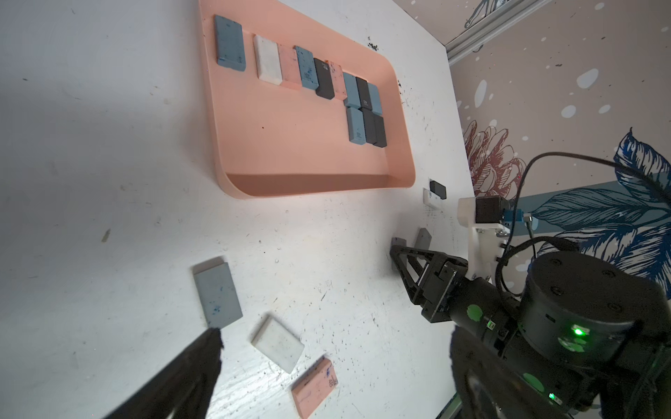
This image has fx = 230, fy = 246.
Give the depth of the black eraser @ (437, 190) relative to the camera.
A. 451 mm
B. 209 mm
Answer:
A
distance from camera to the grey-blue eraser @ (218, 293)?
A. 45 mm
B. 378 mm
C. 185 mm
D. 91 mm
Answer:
C
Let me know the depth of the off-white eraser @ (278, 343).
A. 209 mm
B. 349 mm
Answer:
A
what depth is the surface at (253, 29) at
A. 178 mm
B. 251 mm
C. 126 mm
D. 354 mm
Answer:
B
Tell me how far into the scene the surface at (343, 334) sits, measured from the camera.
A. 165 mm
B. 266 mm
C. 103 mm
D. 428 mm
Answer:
B
